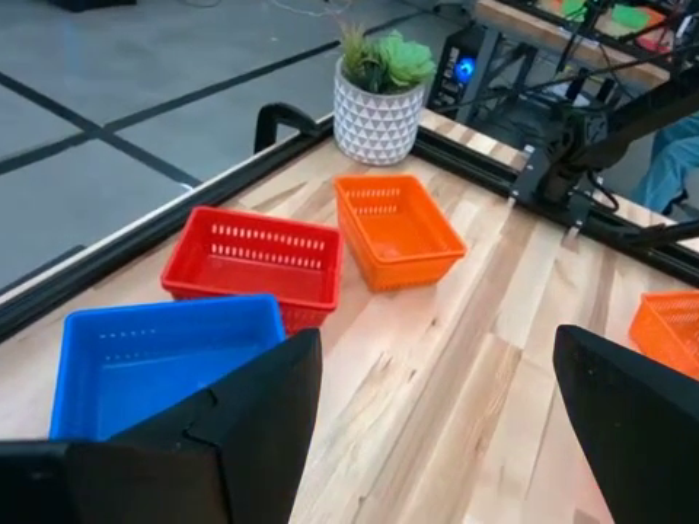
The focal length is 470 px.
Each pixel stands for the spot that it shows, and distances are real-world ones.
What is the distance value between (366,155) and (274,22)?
12.644ft

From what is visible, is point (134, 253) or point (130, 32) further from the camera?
point (130, 32)

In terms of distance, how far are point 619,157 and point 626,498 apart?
2.255ft

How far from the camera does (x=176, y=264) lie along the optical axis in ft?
1.468

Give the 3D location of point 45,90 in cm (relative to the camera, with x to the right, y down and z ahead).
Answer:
(-158.1, -89.6, 262.1)

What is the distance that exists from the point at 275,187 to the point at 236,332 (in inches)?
11.66

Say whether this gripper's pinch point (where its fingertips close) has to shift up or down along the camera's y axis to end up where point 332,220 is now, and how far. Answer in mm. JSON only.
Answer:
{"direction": "up", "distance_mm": 76}

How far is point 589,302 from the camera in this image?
620 millimetres

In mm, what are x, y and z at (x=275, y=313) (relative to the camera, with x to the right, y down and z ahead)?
(-61, 44, 405)

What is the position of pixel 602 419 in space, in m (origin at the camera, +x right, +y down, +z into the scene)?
(0.046, 0.029, 0.082)

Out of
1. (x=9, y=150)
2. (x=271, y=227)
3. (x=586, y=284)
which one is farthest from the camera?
(x=9, y=150)

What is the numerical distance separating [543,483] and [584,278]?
0.347 metres

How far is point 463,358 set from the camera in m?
0.506

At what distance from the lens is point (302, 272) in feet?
1.743

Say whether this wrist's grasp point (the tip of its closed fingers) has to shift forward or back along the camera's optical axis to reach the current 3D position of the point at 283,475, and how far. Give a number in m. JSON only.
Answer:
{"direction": "back", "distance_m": 0.026}

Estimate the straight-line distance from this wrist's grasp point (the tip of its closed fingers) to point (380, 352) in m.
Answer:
0.391

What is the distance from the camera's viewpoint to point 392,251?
60.5 centimetres

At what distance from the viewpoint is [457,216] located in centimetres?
71.4

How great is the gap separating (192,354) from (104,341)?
7.1 centimetres

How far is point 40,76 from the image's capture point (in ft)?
8.932

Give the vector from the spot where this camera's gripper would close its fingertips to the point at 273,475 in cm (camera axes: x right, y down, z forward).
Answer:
(-3.3, 1.4, -3.0)

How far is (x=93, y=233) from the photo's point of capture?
190.3 cm

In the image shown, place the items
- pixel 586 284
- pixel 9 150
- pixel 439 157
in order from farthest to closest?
pixel 9 150, pixel 439 157, pixel 586 284

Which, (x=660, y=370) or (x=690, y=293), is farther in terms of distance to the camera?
(x=690, y=293)

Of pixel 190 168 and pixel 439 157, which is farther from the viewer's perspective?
pixel 190 168

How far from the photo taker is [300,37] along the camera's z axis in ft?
12.939

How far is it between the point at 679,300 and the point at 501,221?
10.56 inches
